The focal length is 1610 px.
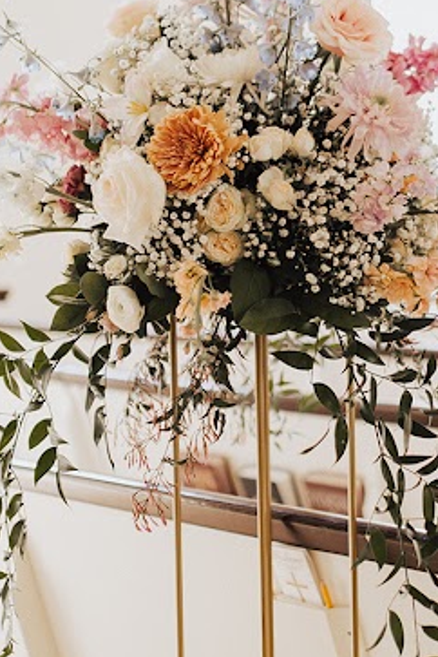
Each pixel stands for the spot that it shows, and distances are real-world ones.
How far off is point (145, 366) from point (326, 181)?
342 millimetres

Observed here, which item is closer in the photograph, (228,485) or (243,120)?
(243,120)

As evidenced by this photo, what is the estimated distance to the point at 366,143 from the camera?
1684 mm

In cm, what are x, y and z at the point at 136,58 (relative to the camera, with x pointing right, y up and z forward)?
(-9, 30, 176)

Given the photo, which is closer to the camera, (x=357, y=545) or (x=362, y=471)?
(x=357, y=545)

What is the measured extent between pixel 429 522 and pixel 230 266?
349 mm

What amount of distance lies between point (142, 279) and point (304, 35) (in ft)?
1.05

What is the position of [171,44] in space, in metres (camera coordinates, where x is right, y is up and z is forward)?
(-0.05, 0.31, 1.74)

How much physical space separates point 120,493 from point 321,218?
98 centimetres

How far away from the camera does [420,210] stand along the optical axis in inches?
68.1

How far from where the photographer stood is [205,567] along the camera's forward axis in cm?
245

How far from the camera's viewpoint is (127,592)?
8.75 feet

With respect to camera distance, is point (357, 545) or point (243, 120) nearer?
point (243, 120)

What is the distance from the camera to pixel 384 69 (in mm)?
1697

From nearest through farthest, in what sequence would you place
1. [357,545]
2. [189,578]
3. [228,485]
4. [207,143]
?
[207,143] < [357,545] < [189,578] < [228,485]

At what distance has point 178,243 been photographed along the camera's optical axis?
1688 mm

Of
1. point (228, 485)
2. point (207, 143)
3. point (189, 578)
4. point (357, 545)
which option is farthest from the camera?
point (228, 485)

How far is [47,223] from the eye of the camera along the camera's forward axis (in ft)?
5.94

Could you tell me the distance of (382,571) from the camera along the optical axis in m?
2.17

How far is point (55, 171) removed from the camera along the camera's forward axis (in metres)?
1.81

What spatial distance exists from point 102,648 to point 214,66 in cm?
136

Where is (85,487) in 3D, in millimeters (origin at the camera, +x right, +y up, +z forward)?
(-213, -255, 2616)

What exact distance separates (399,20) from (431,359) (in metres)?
6.48
